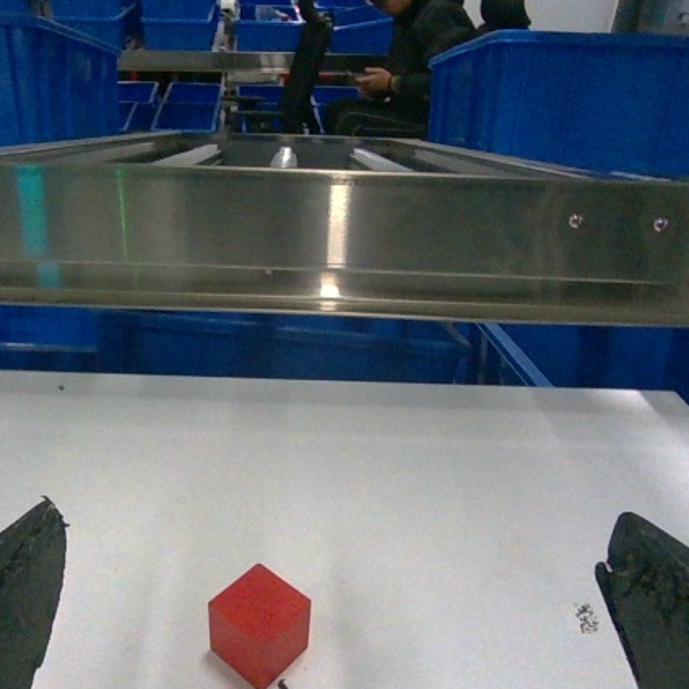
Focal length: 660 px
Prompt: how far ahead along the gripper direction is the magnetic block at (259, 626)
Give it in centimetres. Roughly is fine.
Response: That'd be 12 centimetres.

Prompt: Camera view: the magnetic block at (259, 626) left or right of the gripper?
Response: Should be left.

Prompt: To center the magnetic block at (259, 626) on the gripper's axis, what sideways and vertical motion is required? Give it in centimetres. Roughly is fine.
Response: It's 2 centimetres to the left and 17 centimetres down in the gripper's frame.

